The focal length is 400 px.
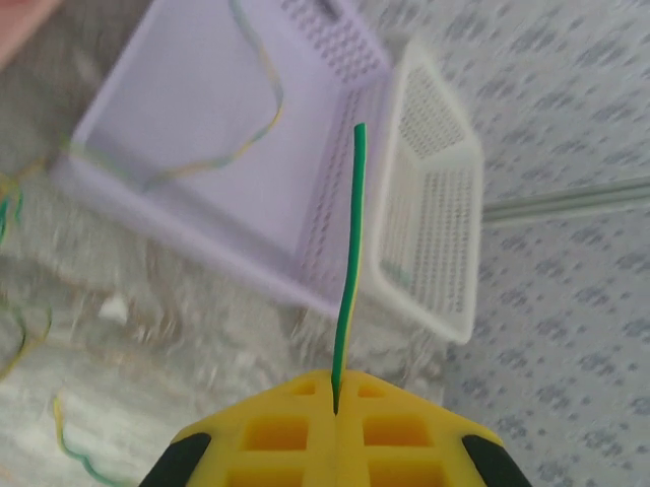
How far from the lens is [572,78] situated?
1.767ft

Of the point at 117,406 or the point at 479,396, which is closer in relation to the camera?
the point at 117,406

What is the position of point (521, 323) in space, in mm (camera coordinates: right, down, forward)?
(357, 147, 738)

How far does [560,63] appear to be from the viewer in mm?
521

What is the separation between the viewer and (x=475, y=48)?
1.721ft

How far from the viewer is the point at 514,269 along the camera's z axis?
78.9cm

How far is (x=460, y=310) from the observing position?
56.6 centimetres

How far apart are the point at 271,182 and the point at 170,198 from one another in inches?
4.81

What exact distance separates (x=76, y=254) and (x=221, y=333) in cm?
13.9

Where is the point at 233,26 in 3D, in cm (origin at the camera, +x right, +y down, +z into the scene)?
(-10.1, -22.6, 41.1)

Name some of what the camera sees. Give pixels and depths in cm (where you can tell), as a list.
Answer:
- green cable [353, 255]
- white basket [437, 233]: 63.9 cm

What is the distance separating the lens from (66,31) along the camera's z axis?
291mm

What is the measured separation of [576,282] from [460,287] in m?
0.282

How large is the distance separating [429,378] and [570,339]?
0.834 ft

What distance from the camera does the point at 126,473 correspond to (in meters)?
0.290

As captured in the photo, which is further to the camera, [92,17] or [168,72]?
[168,72]

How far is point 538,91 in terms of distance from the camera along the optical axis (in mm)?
568

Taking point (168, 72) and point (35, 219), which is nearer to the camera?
point (35, 219)
